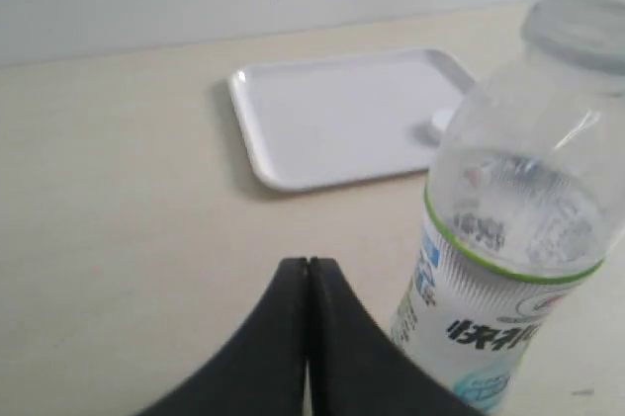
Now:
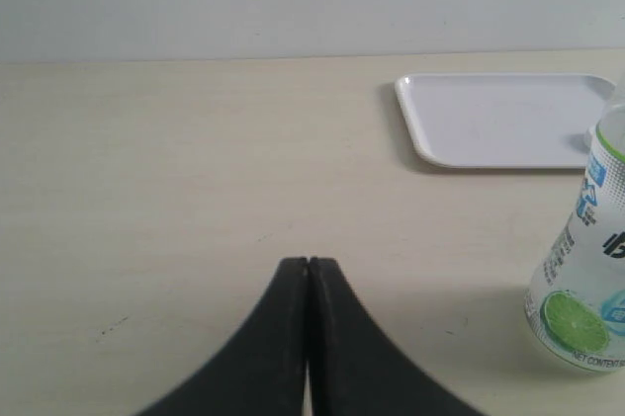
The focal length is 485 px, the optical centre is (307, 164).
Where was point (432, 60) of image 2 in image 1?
[271, 47]
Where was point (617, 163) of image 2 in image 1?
[447, 246]
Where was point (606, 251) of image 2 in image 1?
[451, 336]
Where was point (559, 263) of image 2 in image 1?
[405, 336]
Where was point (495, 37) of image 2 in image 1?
[334, 14]
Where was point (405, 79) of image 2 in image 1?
[240, 75]
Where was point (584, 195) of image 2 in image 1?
[421, 269]
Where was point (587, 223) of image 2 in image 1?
[428, 303]
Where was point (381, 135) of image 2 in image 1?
[214, 155]
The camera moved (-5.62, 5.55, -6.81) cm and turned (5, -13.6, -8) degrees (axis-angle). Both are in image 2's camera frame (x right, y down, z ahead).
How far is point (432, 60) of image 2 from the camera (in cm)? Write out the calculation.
Same point in image 1: (271, 47)
Lens distortion: small
Corrected for the turn = (271, 47) rotated by (-5, 13.6, 8) degrees = (400, 94)
Disparity in y = 94 - 60 = 34 px
Pixels from centre = 94 - 164 = -70 px
Depth = (focal length · move down - pixels from centre · move ahead) / disparity = (485 · 5.55 - (-70) · (-6.81)) / 34 = (2691.75 - 476.7) / 34 = 2215.05 / 34 = 65.1 cm
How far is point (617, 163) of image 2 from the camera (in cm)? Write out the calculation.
Same point in image 1: (447, 246)
Lens distortion: small
Corrected for the turn = (447, 246) rotated by (-5, 13.6, 8) degrees = (570, 331)
Disparity in y = 331 - 163 = 168 px
Pixels from centre = 331 - 164 = 167 px
Depth = (focal length · move down - pixels from centre · move ahead) / disparity = (485 · 5.55 - 167 · (-6.81)) / 168 = (2691.75 - (-1137.27)) / 168 = 3829.02 / 168 = 22.8 cm
